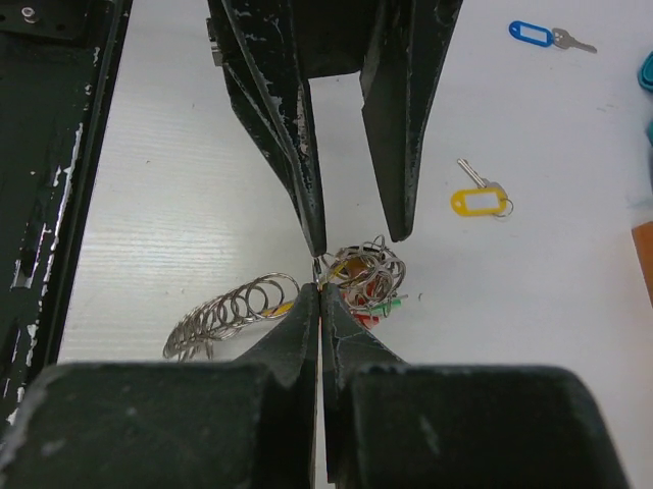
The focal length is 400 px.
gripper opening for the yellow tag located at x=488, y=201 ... 2.3 cm
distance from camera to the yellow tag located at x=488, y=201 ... 33.2 cm
